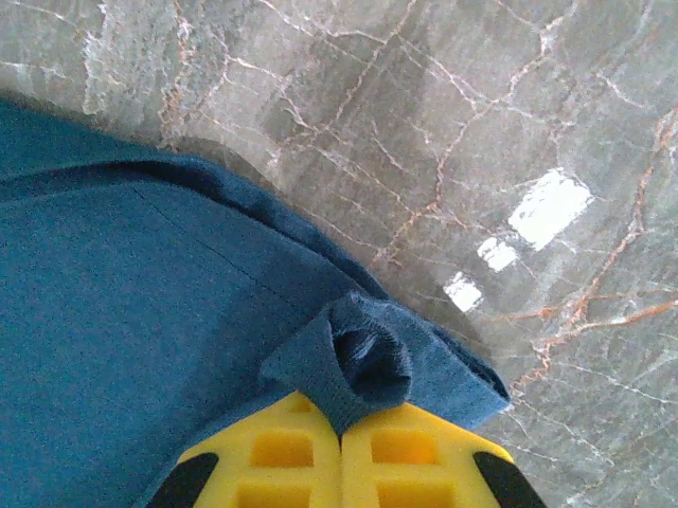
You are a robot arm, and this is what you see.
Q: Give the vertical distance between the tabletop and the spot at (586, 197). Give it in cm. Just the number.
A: 0.0
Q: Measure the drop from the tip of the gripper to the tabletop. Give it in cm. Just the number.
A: 4.0
